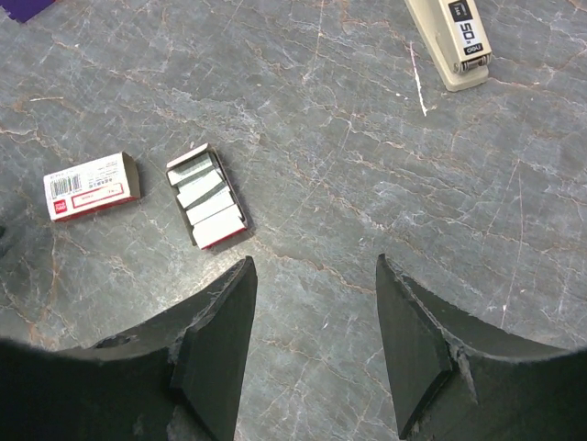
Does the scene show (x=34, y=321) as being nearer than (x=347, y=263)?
No

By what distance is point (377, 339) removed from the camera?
0.259 m

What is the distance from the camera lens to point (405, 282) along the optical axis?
0.369ft

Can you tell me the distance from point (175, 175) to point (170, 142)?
0.137 ft

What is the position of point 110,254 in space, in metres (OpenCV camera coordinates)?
(-0.141, 0.026, 0.316)

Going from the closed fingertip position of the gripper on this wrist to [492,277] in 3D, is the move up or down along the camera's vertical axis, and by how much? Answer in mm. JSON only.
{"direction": "down", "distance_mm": 21}

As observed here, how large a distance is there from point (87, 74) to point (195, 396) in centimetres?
37.9

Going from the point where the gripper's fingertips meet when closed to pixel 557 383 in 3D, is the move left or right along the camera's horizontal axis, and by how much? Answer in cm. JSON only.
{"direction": "right", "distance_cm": 2.0}

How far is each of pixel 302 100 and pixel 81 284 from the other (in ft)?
0.734

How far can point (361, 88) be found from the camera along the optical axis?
31.4 centimetres

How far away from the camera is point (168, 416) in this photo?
0.065 metres

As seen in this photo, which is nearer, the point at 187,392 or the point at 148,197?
the point at 187,392

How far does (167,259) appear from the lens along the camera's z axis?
0.305 m

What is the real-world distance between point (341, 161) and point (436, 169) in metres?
0.070

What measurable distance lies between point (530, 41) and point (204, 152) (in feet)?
0.880

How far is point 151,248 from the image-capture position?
1.017 feet

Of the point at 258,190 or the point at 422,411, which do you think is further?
the point at 258,190

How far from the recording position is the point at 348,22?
1.097 ft

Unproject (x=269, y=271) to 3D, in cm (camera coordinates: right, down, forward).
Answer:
(-1.7, 3.6, 28.6)

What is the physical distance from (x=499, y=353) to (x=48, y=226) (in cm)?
35.7

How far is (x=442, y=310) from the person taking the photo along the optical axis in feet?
0.304

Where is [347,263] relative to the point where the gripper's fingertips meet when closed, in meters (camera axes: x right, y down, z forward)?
(0.030, 0.013, 0.128)

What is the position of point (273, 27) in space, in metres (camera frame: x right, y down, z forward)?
(-0.017, -0.169, 0.348)

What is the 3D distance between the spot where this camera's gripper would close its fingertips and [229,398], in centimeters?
5.8

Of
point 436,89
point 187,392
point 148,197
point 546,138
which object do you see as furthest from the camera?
point 148,197

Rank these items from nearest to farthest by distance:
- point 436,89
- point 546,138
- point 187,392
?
point 187,392 < point 546,138 < point 436,89

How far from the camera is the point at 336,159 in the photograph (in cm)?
30.1
